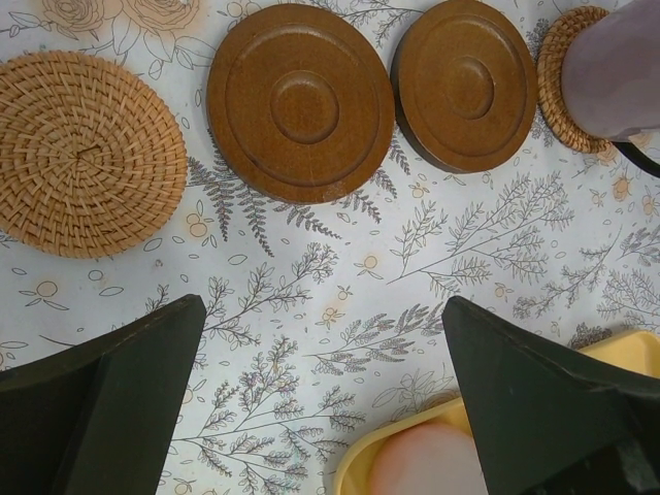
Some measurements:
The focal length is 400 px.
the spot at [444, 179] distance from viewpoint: 27.0 centimeters.
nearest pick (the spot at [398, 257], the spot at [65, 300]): The spot at [65, 300].
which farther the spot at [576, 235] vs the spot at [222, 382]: The spot at [576, 235].
